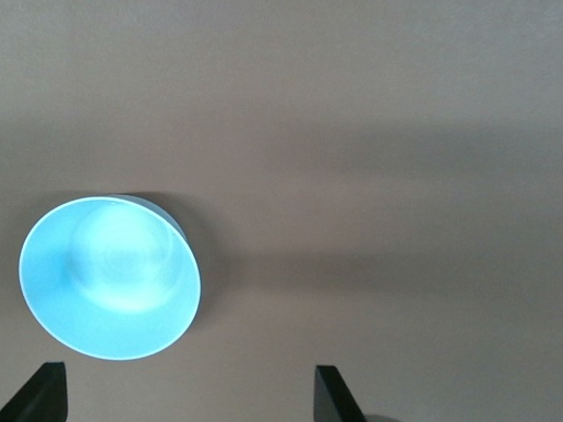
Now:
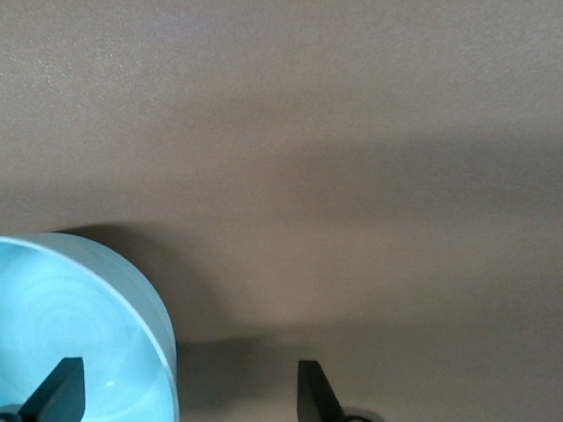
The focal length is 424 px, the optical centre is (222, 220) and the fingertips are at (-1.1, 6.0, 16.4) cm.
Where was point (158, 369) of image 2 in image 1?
[178, 277]
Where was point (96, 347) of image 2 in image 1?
[142, 262]
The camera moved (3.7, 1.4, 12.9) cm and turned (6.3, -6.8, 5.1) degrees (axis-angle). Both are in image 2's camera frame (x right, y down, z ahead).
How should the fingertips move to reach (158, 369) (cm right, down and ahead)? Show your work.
Match in image 1: (178, 277)
Lens distortion: small
Without the rotation = (178, 277) rotated by (-6.3, 6.8, -5.1) degrees = (235, 327)
Shift in x = 235 − 158 = 77 px
Pixels from centre = 235 − 222 = 13 px
Depth = (focal length × move right − pixels from centre × move ahead) ÷ shift = (424 × 3.7 − 13 × 12.9) ÷ 77 = (1568.8 − 167.7) ÷ 77 = 1401.1 ÷ 77 = 18.2 cm
Right of the camera = (x − centre x) × depth ÷ focal length = (158 − 222) × 18.2 ÷ 424 = -2.7 cm
Down from the camera = (y − centre y) × depth ÷ focal length = (369 − 220) × 18.2 ÷ 424 = 6.4 cm
Offset = (right, down, depth) − fingertips = (-2.7, 6.4, 18.2) − (-1.1, 6.0, 16.4) = (-1.6, 0.4, 1.8) cm
Between the fingers? no
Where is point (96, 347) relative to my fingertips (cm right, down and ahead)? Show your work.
Match in image 1: (142, 262)
Lens distortion: small
Without the rotation = (142, 262) rotated by (-6.3, 6.8, -5.1) degrees = (198, 314)
Shift in x = 198 − 96 = 102 px
Pixels from centre = 198 − 222 = -24 px
Depth = (focal length × move right − pixels from centre × move ahead) ÷ shift = (424 × 3.7 − (-24) × 12.9) ÷ 102 = (1568.8 − (-309.6)) ÷ 102 = 1878.4 ÷ 102 = 18.4 cm
Right of the camera = (x − centre x) × depth ÷ focal length = (96 − 222) × 18.4 ÷ 424 = -5.5 cm
Down from the camera = (y − centre y) × depth ÷ focal length = (347 − 220) × 18.4 ÷ 424 = 5.5 cm
Offset = (right, down, depth) − fingertips = (-5.5, 5.5, 18.4) − (-1.1, 6.0, 16.4) = (-4.4, -0.5, 2.0) cm
Between the fingers? no
